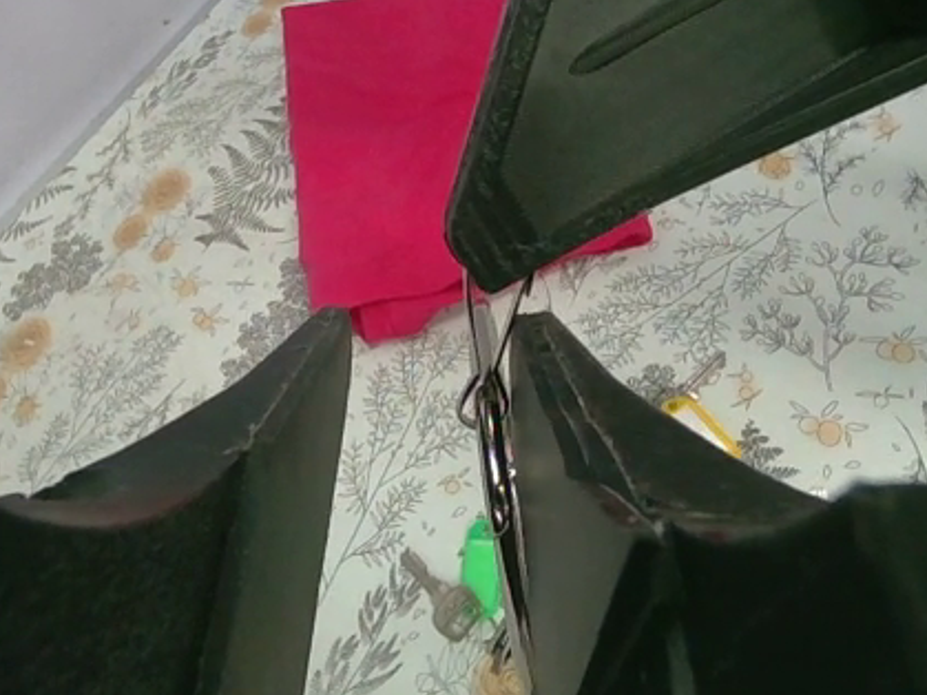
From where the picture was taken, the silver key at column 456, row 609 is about 42 cm away.
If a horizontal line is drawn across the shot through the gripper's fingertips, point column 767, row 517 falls below it.
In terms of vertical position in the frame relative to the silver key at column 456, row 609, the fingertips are further up.
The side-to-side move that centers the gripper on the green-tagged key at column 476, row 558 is 2 cm to the right.
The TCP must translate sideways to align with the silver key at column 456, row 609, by 1 cm to the right.
